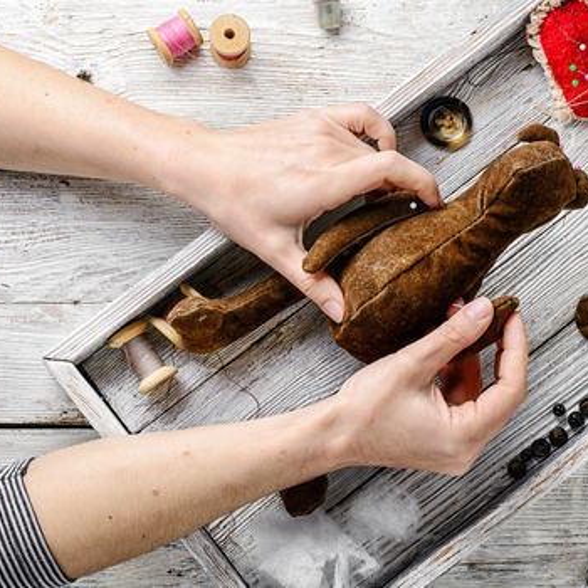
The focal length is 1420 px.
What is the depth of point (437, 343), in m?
0.912
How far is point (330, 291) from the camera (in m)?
0.934
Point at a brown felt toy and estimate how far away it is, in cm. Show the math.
Position in the image: (404, 262)
Endpoints: (192, 350), (582, 172)
Size in pixels = √((582 - 192)² + (350 - 172)²) = 429 px
Physical size ≈ 27.6 cm
Distance from the camera = focal length · physical size / size in pixels = 1420 · 27.6 / 429 = 91.4 cm
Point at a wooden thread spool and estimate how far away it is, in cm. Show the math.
Position in the image: (141, 357)
Endpoints: (123, 328), (162, 385)
Size in pixels = √((162 - 123)² + (385 - 328)²) = 69 px
Physical size ≈ 4.8 cm
Distance from the camera = focal length · physical size / size in pixels = 1420 · 4.8 / 69 = 98.8 cm
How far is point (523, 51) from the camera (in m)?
1.014
